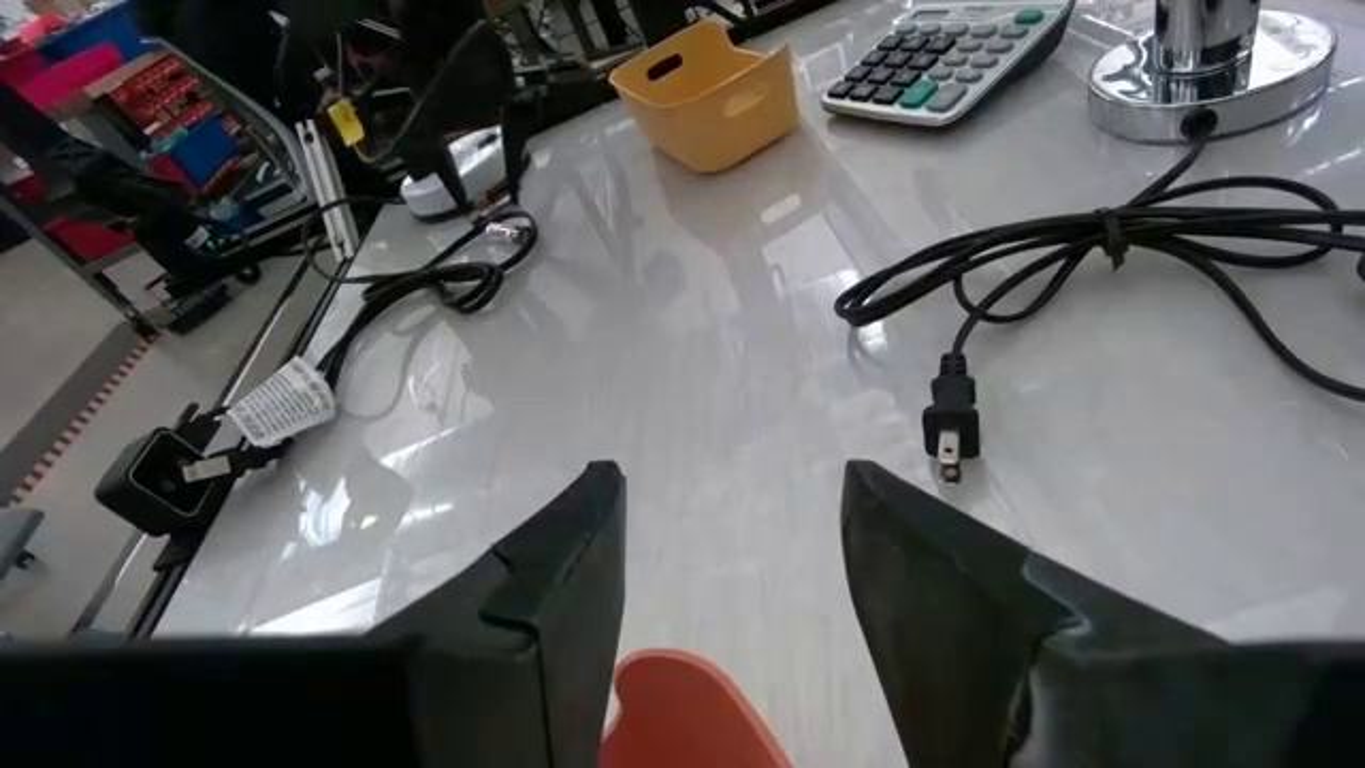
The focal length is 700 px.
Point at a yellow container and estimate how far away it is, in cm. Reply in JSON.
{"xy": [728, 99], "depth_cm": 46.3}
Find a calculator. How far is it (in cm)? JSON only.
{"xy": [960, 45], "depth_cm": 45.1}
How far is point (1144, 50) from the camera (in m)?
0.37
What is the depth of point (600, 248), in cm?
48.6
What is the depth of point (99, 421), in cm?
283.1
